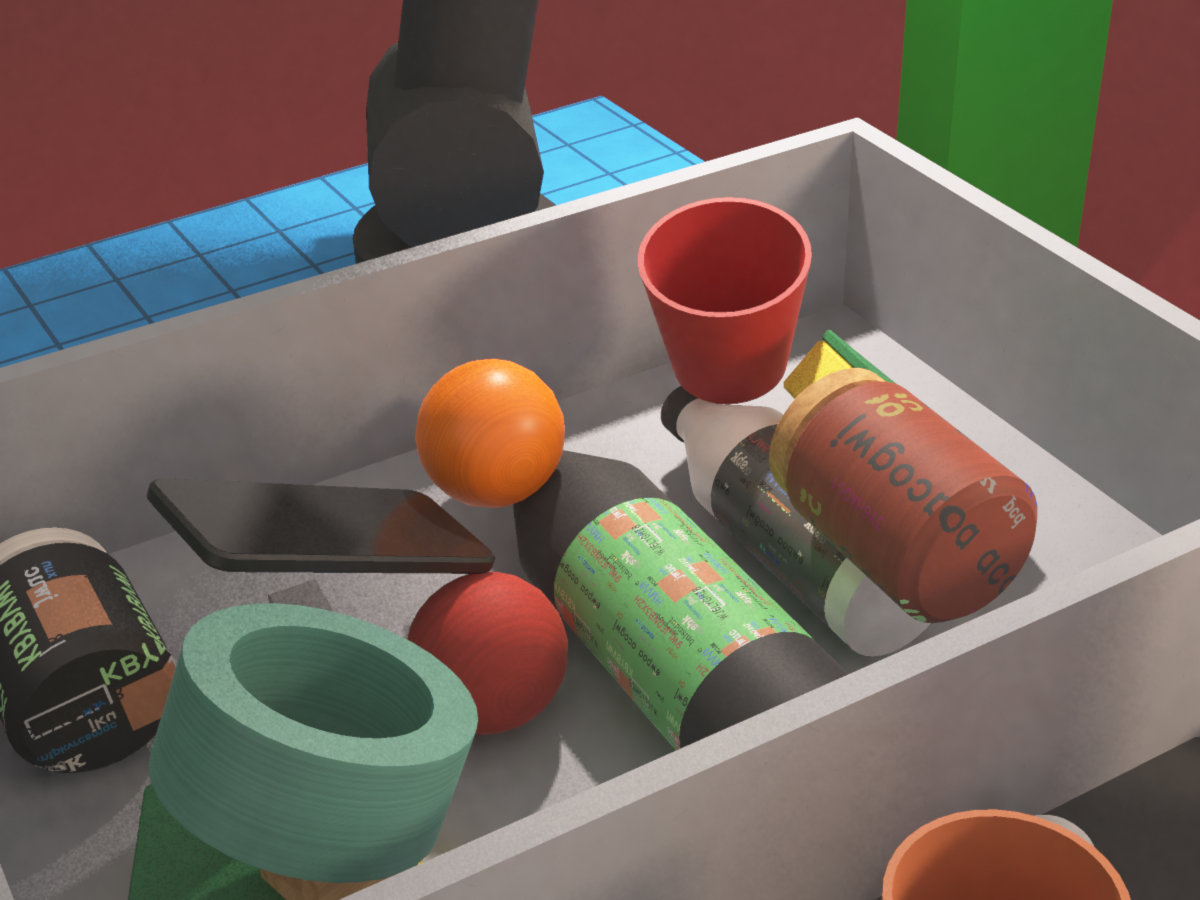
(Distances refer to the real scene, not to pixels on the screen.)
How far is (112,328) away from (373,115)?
21.4cm

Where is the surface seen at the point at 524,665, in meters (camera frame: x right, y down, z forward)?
(-0.033, 0.093, 0.758)

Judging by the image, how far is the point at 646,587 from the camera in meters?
0.768

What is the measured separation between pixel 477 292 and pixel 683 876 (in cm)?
40.3

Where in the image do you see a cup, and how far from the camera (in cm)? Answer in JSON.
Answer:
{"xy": [721, 277], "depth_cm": 93.9}

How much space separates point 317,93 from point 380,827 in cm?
252.6

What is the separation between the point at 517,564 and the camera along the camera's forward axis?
2.940 feet

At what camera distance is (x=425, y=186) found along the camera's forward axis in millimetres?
1049

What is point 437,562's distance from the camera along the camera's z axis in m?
0.759

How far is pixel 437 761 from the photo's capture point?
60.8 cm

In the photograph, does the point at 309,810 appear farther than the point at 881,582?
No

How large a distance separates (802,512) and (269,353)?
11.65 inches

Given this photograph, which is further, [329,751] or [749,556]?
[749,556]

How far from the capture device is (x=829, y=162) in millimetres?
1031

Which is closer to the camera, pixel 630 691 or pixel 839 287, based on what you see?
pixel 630 691

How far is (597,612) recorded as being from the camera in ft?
2.571

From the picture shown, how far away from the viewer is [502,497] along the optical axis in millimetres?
815

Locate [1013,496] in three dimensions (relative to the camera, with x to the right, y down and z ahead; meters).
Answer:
(0.170, 0.019, 0.723)
